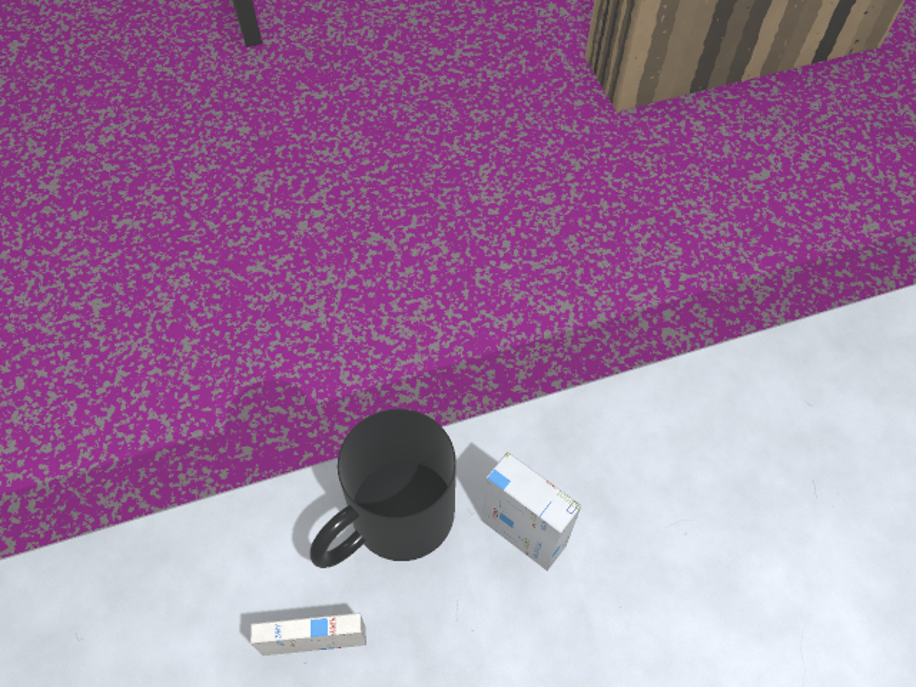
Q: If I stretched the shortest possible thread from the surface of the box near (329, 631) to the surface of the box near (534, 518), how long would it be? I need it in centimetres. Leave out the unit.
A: 10.3
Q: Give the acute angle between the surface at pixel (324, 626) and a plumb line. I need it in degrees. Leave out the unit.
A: 90
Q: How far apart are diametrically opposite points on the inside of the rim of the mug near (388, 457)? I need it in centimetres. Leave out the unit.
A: 6.9
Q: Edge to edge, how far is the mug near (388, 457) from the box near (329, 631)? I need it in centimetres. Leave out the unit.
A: 3.0
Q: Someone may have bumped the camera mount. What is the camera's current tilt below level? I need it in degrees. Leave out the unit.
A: 60
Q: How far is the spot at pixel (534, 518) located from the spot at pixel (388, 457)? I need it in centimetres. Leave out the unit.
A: 12.6
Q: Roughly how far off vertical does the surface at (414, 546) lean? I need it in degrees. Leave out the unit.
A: 0
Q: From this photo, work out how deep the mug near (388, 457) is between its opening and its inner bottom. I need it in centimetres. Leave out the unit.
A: 8.1
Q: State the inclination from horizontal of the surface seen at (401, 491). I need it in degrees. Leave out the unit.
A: 0
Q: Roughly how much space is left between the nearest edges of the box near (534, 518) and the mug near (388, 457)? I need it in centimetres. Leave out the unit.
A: 1.9
